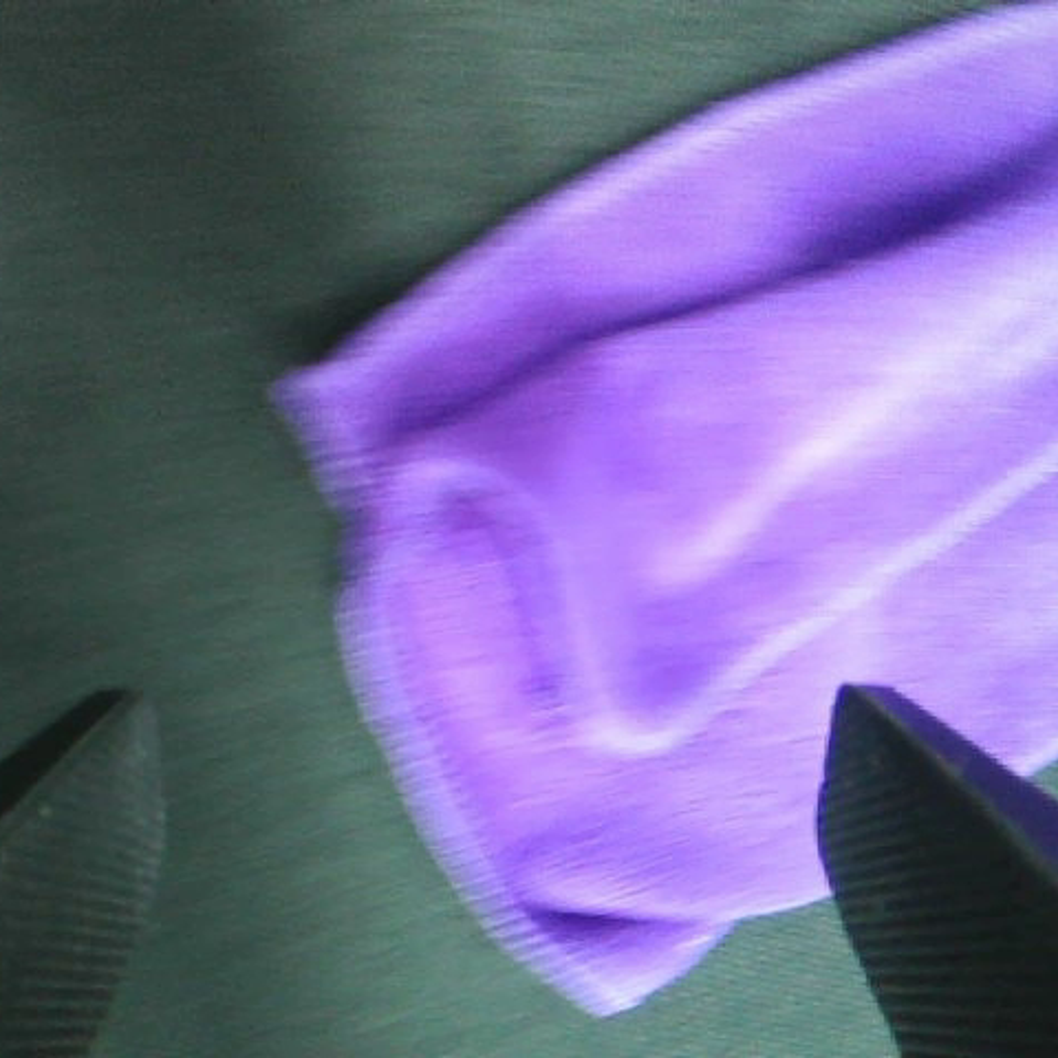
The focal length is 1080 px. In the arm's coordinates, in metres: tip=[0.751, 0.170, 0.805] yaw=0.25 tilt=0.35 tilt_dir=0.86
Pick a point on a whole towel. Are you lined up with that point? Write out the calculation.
Whole towel: pixel (816, 402)
Where the gripper would land: (366, 597)
Gap right in the picture ~ 0.086 m
Gap up in the picture ~ 0.034 m
Picture right, in the arm's axes = (cos(yaw), sin(yaw)) = (cos(0.25), sin(0.25)) = (0.969, 0.247)
Picture up, in the arm's axes = (-sin(yaw), cos(yaw)) = (-0.247, 0.969)
Move = gap right * picture right + gap up * picture up = 0.086 * (0.969, 0.247) + 0.034 * (-0.247, 0.969) = (0.075, 0.054) m
Goal = tip + move = (0.751, 0.170) + (0.075, 0.054) = (0.826, 0.224) m
Length of the move = sqrt(0.075**2 + 0.054**2) = 0.092 m
Lined up (within 0.02 m)? 0.092 >= 0.02, so no
